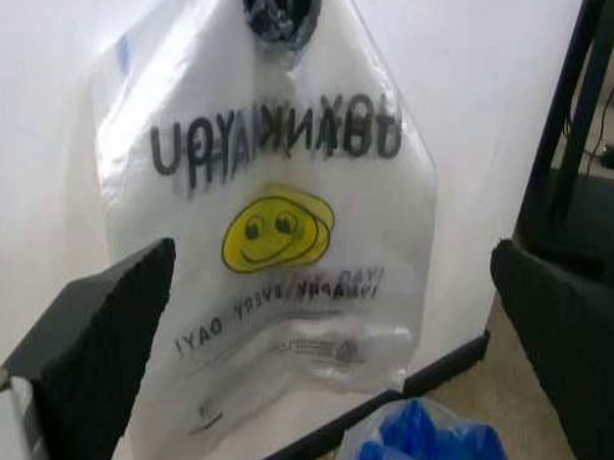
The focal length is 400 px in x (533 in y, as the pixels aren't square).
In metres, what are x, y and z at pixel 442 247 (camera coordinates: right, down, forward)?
(0.212, 0.021, 0.636)

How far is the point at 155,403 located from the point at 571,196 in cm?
117.3

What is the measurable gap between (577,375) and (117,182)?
0.279m

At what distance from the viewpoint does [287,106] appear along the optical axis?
1.218 ft

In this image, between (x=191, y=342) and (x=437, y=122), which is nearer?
(x=191, y=342)

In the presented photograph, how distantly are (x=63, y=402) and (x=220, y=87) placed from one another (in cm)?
27.6

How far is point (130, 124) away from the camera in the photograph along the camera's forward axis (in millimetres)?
285

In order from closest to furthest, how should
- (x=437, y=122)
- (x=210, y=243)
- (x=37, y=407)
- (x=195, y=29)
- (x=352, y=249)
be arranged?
1. (x=37, y=407)
2. (x=195, y=29)
3. (x=210, y=243)
4. (x=352, y=249)
5. (x=437, y=122)

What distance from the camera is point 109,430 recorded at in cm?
8.9

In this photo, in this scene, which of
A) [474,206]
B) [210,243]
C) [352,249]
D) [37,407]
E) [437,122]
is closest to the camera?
[37,407]

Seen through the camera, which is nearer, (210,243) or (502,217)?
(210,243)

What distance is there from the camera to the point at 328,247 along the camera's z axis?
434 mm

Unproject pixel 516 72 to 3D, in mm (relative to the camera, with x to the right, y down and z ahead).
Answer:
(295, -166, 577)

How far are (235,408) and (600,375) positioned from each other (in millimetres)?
382

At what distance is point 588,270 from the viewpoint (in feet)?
3.412

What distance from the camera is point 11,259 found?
1.059 feet

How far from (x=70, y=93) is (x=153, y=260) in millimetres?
254

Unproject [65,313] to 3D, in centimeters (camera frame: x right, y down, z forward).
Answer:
(-5.3, 1.4, 8.7)

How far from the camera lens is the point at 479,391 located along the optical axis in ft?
2.583

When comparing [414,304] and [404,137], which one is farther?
[414,304]

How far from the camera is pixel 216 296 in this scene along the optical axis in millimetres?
380

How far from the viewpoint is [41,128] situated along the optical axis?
30.4 centimetres

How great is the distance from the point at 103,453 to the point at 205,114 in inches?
10.18
